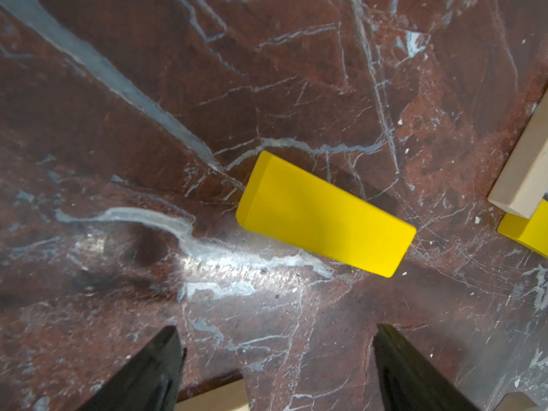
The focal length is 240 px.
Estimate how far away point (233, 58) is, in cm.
9.0
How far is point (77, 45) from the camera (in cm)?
7.5
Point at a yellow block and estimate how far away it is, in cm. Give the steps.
Position in the image: (292, 207)
Edges: (309, 250), (340, 189)
Size in pixels = sqrt((340 - 309)^2 + (250 - 189)^2) = 68 px
Real size ≈ 2.9 cm
Distance = focal length * real size / size in pixels = 240 * 2.9 / 68 = 10.2 cm
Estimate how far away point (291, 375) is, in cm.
15.1
